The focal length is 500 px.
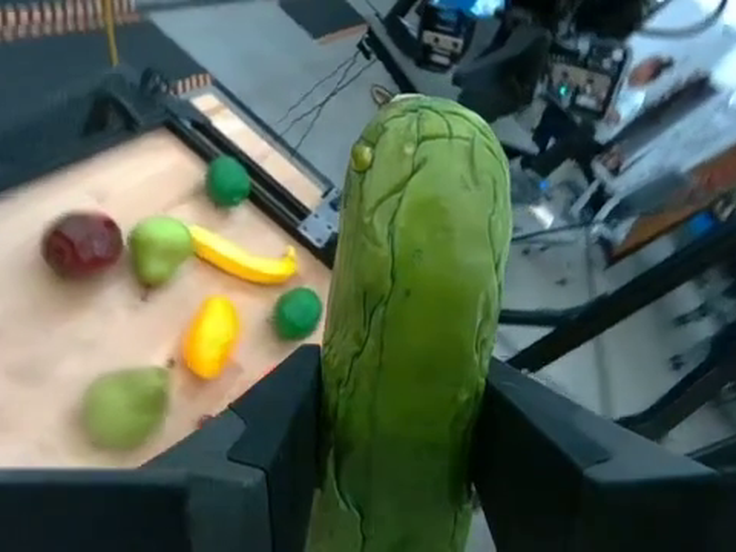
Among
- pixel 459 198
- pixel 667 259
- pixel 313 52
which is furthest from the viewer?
pixel 313 52

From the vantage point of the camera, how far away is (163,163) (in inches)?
29.67

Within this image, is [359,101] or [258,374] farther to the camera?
[359,101]

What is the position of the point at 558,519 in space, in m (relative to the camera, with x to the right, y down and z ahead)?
(0.024, 0.031, 0.063)

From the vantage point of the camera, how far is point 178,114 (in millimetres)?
818

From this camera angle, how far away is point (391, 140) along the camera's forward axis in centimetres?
7.8

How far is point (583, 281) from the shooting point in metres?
4.30

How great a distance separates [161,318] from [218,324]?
0.08 m

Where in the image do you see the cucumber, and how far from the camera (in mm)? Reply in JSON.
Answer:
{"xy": [414, 307], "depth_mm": 78}

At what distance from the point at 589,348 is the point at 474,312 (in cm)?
384.6

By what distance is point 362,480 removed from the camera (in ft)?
0.27

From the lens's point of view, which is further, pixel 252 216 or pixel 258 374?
pixel 252 216

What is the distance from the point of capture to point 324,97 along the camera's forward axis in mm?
3281

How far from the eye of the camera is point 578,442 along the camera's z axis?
6.4 centimetres

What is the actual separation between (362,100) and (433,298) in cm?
378.7

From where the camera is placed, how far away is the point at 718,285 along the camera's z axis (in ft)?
16.36

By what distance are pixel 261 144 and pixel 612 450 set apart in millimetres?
964

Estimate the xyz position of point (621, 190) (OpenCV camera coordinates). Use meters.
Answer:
(1.794, -0.603, 3.613)
